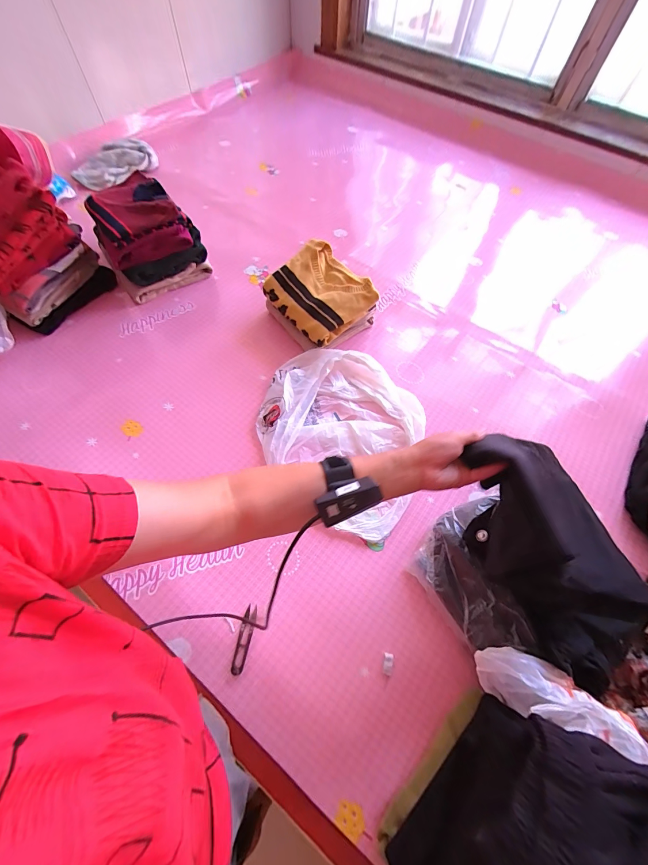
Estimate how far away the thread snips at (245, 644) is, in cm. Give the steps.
Opposite edges: (252, 606), (234, 676)
Real size ≈ 11.7 cm
Apparent size = √((252 − 234)² + (676 − 606)²) = 72 px
Focal length ≈ 320 px
Distance from the camera = focal length × real size / apparent size = 320 × 11.7 / 72 = 52.0 cm
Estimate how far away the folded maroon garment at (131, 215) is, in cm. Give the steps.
Opposite edges: (126, 180), (162, 258)
Real size ≈ 21.4 cm
Apparent size = √((162 − 126)² + (258 − 180)²) = 86 px
Distance from the camera = focal length × real size / apparent size = 320 × 21.4 / 86 = 79.6 cm
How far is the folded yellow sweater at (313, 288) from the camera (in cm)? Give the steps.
Opposite edges: (303, 245), (371, 324)
Real size ≈ 24.6 cm
Apparent size = √((371 − 303)² + (324 − 245)²) = 104 px
Distance from the camera = focal length × real size / apparent size = 320 × 24.6 / 104 = 75.7 cm
